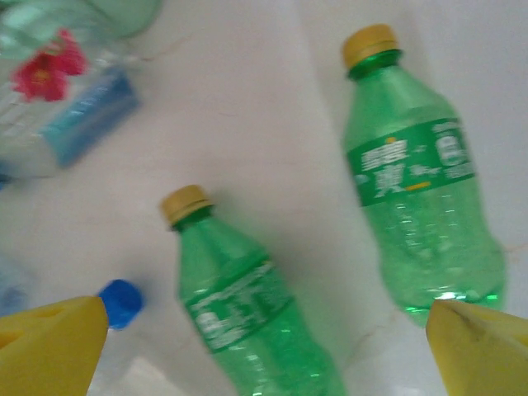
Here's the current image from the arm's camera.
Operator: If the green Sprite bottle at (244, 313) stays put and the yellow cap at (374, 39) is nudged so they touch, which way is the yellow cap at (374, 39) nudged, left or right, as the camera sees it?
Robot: left
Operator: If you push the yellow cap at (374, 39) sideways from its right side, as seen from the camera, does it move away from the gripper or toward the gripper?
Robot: toward the gripper
